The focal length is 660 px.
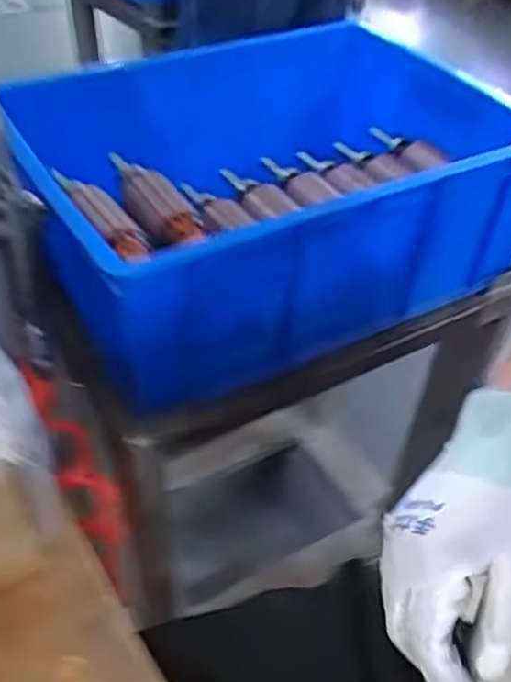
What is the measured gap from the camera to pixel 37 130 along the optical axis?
744 mm

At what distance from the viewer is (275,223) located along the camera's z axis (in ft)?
1.672

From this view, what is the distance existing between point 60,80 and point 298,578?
781 mm

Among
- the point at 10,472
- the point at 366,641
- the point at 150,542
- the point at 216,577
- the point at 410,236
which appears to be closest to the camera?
the point at 10,472

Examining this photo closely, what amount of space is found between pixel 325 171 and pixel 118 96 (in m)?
0.238

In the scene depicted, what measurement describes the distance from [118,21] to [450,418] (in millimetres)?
834

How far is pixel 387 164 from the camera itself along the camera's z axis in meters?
0.738

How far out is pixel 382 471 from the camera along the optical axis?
4.045 ft

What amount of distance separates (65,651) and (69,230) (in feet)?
0.973

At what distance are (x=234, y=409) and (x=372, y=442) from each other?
2.288 feet

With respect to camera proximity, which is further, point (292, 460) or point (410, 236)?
point (292, 460)

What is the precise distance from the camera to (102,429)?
623 millimetres

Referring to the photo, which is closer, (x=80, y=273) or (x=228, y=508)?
(x=80, y=273)

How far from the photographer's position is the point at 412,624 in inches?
12.00

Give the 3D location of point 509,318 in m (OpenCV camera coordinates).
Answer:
(0.305, -0.025, 0.789)

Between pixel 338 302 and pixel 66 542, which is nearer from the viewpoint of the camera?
pixel 66 542

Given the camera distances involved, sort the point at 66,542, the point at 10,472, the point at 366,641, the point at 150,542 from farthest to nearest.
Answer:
the point at 150,542, the point at 366,641, the point at 66,542, the point at 10,472

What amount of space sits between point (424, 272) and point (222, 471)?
724 mm

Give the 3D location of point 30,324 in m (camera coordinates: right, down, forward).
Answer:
(-0.183, -0.012, 0.544)

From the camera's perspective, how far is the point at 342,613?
0.545 meters

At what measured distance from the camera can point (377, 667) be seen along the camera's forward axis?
0.507m

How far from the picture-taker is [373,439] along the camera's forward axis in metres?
1.247

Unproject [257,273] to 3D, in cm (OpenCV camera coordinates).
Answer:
(0.2, -5.3, 54.2)
